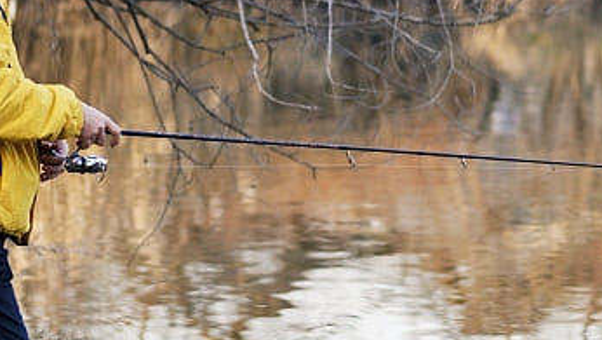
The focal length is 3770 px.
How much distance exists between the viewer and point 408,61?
13.6 metres

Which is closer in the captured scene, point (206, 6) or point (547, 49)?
point (206, 6)

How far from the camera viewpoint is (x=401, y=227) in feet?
65.2

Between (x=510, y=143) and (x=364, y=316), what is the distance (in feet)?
34.8

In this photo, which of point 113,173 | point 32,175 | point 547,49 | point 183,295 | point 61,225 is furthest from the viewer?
point 547,49

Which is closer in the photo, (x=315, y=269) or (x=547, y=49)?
(x=315, y=269)

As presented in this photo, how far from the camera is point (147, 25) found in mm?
26438

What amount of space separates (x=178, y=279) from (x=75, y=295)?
0.87 metres

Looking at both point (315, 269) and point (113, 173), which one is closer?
point (315, 269)

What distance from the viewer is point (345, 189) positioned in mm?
22485

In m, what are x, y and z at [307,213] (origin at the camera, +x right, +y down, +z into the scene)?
(0.03, 0.24, 20.68)

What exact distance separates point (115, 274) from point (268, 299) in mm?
1254

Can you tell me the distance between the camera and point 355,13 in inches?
529

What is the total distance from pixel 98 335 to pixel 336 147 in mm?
6002

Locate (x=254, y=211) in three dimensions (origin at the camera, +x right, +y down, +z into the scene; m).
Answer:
(-0.25, 0.23, 20.71)

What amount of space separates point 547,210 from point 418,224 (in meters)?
1.23

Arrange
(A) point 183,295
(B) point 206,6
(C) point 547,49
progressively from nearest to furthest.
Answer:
(B) point 206,6 → (A) point 183,295 → (C) point 547,49

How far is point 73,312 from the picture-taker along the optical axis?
15512 mm

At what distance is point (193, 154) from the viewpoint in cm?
2407

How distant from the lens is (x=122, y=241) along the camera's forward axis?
1890 centimetres

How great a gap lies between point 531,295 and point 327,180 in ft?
21.6

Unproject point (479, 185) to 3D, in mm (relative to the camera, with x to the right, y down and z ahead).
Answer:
(1082, 95, 22857)

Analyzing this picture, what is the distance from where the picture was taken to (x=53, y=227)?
19486mm
